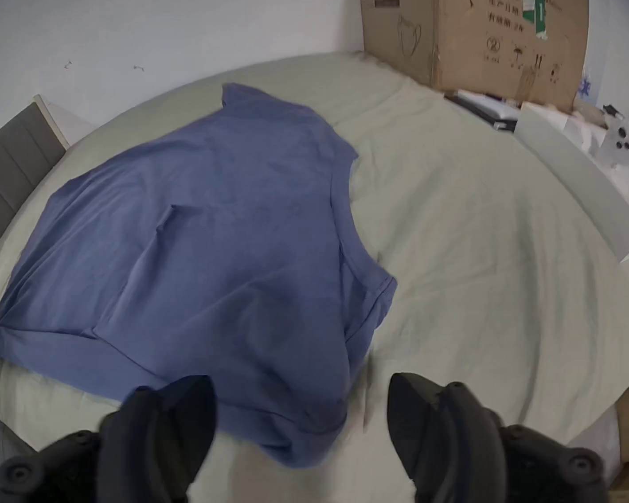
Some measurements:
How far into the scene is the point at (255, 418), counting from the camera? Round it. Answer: ~6 inches
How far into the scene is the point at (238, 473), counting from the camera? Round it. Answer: ~4 inches
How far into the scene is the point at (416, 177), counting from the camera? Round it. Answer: ~10 inches
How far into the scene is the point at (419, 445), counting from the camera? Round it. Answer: ~3 inches
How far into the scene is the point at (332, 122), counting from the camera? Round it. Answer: ~13 inches
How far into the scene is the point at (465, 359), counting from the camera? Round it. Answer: ~5 inches
